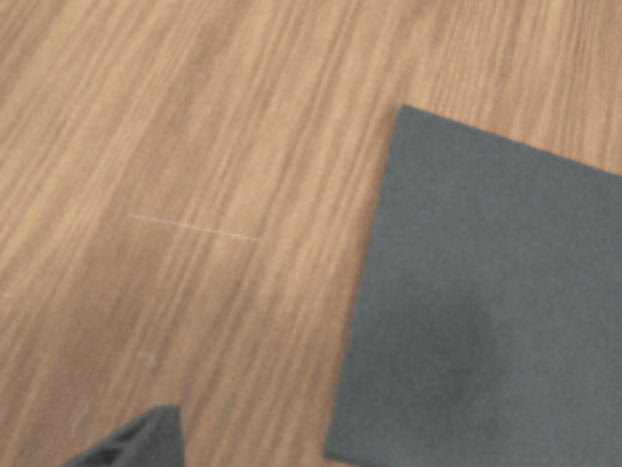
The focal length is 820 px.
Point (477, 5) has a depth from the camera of 24.3 cm.
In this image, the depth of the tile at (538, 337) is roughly 18.7 cm.
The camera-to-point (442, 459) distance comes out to 16.9 cm.
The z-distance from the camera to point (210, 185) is 19.6 cm.
